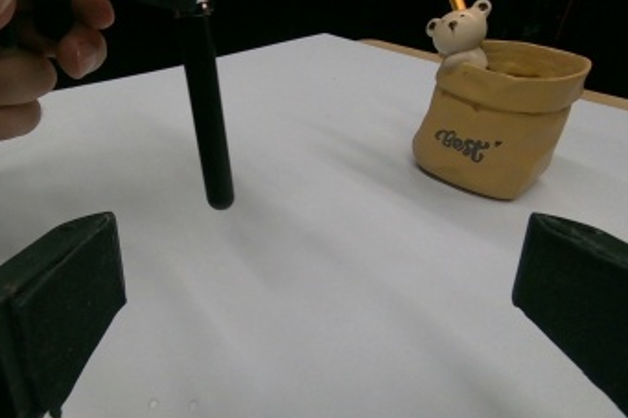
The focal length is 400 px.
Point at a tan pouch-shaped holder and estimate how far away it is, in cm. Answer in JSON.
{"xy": [487, 139], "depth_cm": 22.8}
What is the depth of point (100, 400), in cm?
14.9
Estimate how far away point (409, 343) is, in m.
0.165
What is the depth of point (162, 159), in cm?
29.9
